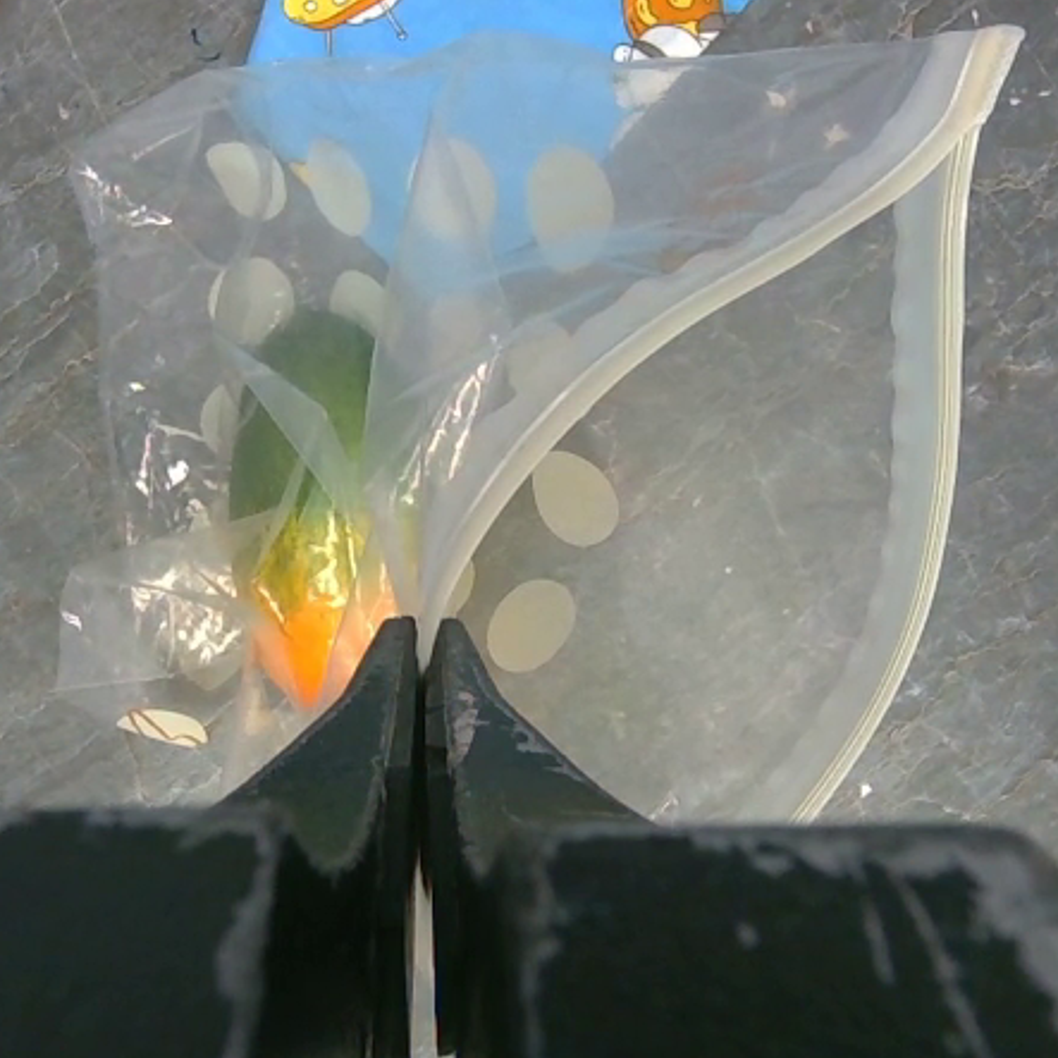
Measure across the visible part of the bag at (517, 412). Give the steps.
Actual size ≈ 29.9 cm
Endpoints: (103, 399), (955, 427)
Size in pixels = √((955 - 103)² + (427 - 399)²) = 852 px
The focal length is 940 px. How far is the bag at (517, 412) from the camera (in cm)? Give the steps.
Distance from the camera = focal length × actual size / size in pixels = 940 × 29.9 / 852 = 33.0 cm
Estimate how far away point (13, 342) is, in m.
0.318
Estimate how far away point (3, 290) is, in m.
0.316
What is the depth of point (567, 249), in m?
0.305
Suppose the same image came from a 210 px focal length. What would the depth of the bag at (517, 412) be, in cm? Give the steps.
Distance from the camera = focal length × actual size / size in pixels = 210 × 29.9 / 852 = 7.4 cm
